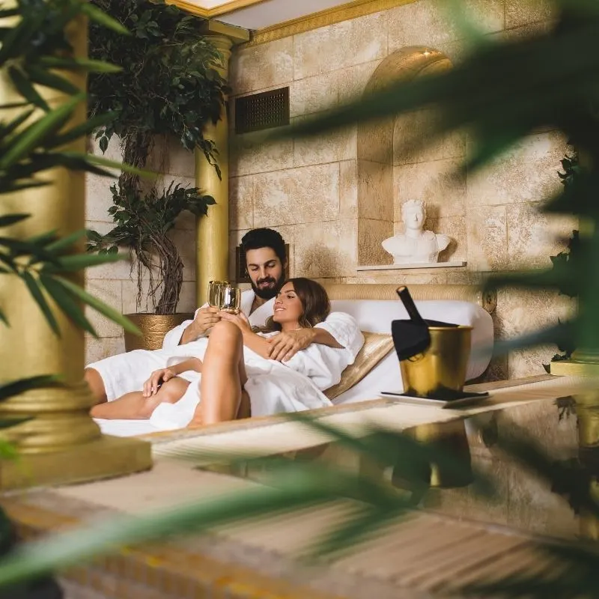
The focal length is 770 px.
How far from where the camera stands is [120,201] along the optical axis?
5445 mm

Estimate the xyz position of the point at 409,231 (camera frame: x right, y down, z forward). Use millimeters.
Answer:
(729, -450, 5102)

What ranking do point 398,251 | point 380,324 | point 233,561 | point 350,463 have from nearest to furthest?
point 350,463 → point 233,561 → point 380,324 → point 398,251

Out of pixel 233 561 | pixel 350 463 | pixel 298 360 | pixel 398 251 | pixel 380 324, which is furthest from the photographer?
pixel 398 251

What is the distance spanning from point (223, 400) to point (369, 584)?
6.89 feet

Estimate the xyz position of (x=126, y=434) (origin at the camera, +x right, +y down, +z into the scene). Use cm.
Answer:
(-61, 47, 269)

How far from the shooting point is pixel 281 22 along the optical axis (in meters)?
5.64

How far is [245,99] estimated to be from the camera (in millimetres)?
5895

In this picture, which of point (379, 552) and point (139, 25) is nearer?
point (379, 552)

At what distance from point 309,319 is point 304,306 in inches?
2.9

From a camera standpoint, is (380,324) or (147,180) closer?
(380,324)

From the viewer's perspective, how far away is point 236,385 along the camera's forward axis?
2705mm

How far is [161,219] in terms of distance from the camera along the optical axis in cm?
541

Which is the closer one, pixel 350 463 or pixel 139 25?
pixel 350 463

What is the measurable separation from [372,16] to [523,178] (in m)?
1.57

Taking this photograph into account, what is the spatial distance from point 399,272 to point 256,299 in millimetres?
1013

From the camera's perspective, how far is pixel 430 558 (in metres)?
0.62

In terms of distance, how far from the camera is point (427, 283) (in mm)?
4883

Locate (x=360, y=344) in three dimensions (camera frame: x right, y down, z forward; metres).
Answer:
(0.30, 0.22, 3.78)

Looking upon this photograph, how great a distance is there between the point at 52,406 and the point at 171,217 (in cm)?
457

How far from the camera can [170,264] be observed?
18.1 feet

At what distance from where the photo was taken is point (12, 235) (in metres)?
0.96

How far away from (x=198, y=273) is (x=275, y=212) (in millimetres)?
767
